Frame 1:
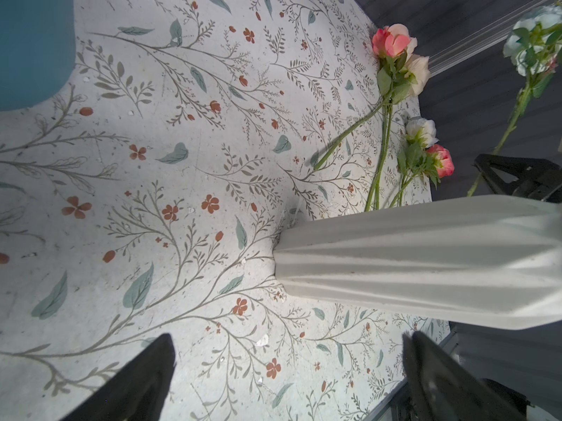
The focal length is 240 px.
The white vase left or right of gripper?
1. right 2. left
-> 1
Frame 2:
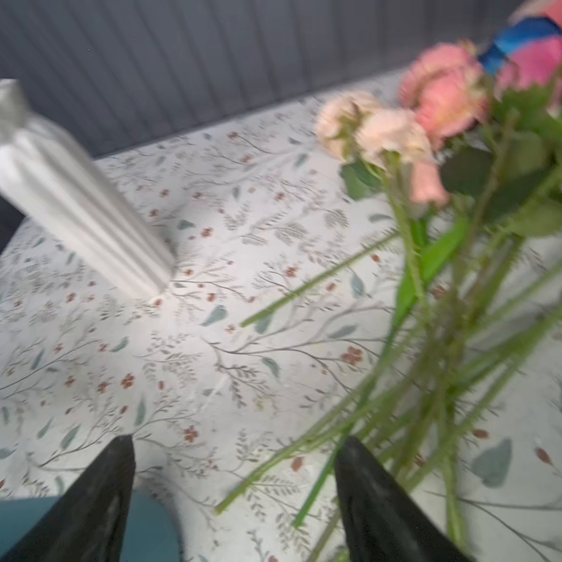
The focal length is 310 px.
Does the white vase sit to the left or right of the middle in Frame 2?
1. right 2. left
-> 2
